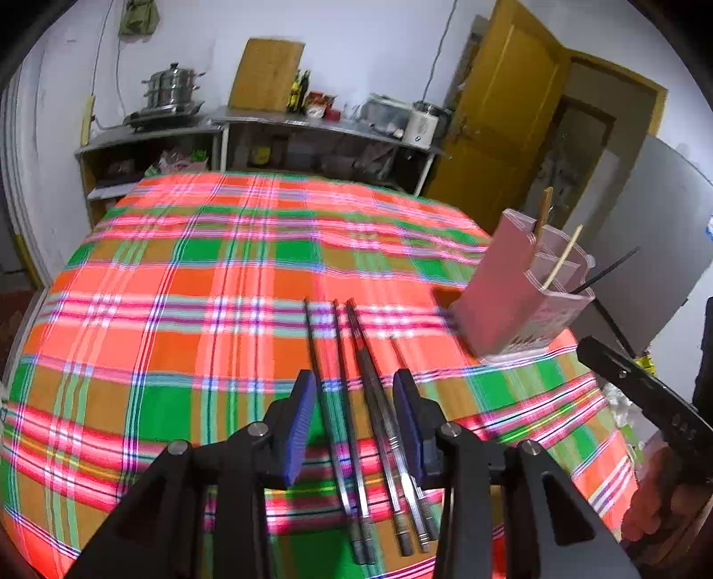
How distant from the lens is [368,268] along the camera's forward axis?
32.9 cm

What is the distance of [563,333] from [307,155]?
1.455m

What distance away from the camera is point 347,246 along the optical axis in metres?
0.346

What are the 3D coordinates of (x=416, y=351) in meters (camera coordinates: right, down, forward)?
(0.062, 0.044, 0.260)

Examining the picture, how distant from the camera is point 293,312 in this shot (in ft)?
0.827

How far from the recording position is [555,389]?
265 mm

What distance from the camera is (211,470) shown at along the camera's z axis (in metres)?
0.061

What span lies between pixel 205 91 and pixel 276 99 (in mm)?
408

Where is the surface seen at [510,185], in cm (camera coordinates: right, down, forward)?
(114.8, -87.4, 161.3)

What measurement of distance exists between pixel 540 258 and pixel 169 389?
356 mm

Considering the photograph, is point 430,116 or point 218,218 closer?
point 218,218

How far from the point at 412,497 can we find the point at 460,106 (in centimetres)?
162.8

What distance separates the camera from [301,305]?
0.260m

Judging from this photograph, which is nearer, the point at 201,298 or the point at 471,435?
the point at 471,435

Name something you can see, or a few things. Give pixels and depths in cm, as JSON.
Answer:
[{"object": "pink holder", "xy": [513, 294], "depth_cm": 23.2}, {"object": "loose dark chopsticks", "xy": [377, 401], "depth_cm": 21.2}, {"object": "plaid counter", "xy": [178, 312], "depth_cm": 21.3}]

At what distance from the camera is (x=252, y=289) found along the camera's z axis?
0.835 feet

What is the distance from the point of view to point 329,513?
0.143 meters

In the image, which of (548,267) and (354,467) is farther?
(548,267)
